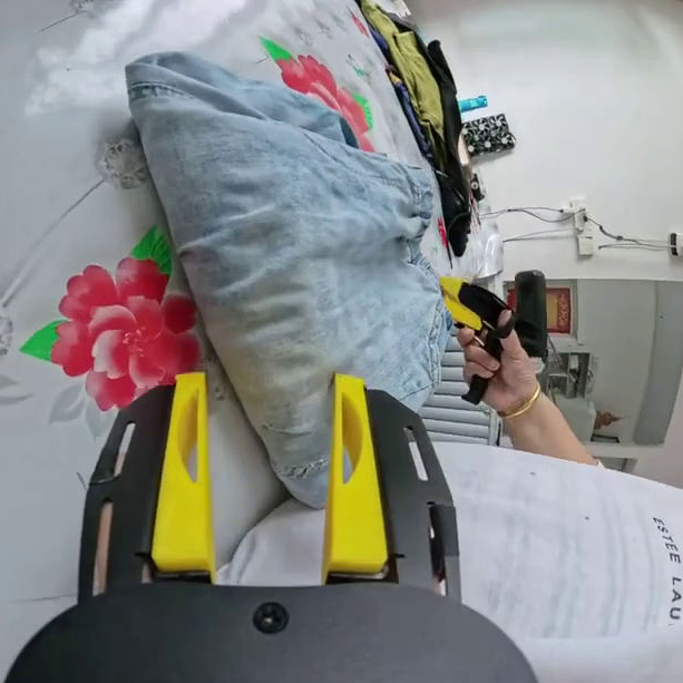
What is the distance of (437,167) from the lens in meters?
0.774

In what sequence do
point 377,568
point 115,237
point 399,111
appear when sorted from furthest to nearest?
1. point 399,111
2. point 115,237
3. point 377,568

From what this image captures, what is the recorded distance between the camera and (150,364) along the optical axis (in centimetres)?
14.0

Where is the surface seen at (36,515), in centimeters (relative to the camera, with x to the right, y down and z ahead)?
(-12.8, 7.3, 7.6)

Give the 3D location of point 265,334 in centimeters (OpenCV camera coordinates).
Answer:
(-3.8, -0.4, 15.6)

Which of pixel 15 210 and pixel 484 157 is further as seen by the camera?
pixel 484 157

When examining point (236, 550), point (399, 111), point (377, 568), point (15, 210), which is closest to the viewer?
point (377, 568)

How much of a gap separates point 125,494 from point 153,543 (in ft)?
0.053

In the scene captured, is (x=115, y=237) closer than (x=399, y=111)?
Yes

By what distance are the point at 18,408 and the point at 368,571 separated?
0.468 feet

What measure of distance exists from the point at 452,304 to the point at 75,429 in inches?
14.73

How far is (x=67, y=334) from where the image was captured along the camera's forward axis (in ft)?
0.340

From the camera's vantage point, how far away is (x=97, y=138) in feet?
0.370

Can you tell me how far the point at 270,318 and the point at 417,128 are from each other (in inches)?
30.77

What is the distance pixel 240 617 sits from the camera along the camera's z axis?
0.039 meters

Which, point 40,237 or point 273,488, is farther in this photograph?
point 273,488

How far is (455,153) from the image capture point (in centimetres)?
78.5

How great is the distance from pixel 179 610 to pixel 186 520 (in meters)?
0.025

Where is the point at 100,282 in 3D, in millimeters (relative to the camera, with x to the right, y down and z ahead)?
(-113, -32, 119)

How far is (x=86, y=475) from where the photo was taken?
102 millimetres

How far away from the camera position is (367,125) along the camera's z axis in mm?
409

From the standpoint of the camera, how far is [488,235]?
68.92 inches

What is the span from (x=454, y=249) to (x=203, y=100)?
0.825 meters
